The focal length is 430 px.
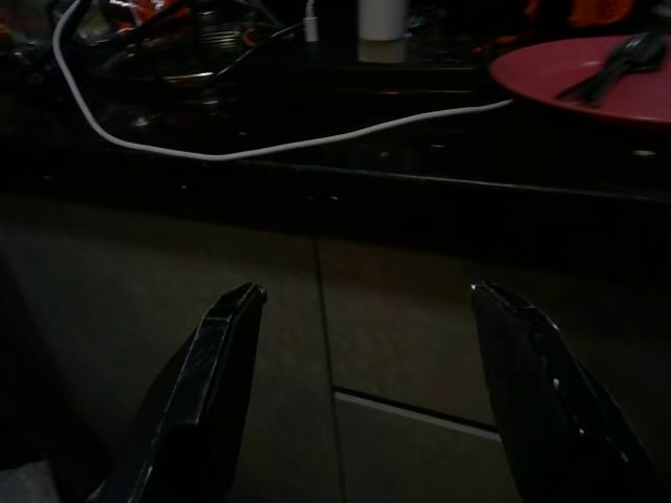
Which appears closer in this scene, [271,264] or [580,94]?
[580,94]

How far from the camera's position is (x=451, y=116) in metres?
0.296

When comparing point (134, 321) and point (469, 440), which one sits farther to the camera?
point (134, 321)

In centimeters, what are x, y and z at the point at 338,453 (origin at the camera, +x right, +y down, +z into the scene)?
(-0.2, 22.0, 45.4)

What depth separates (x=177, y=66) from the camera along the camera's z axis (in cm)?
42.5

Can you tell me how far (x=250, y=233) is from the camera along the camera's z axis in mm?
331

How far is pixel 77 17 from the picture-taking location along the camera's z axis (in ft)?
1.508

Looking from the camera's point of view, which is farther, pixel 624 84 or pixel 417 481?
pixel 417 481

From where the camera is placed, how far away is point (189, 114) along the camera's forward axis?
0.362 metres

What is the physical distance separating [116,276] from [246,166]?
25.1 cm

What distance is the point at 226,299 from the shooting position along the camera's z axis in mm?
95

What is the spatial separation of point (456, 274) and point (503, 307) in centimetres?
18.8

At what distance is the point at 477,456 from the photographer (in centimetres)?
36.3

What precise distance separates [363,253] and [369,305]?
47 millimetres

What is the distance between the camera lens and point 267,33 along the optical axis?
1.617 feet

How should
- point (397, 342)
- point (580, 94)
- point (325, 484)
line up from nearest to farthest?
1. point (580, 94)
2. point (397, 342)
3. point (325, 484)

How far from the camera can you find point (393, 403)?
1.224ft

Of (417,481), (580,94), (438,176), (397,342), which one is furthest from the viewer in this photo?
(417,481)

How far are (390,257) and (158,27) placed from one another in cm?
39.4

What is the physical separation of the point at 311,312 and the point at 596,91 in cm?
25.9

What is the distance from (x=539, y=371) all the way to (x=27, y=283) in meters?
0.611

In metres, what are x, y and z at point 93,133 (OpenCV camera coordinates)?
(-0.203, -0.094, 0.348)

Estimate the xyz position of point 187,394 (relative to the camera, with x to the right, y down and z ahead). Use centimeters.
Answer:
(-2.4, 2.3, 6.7)
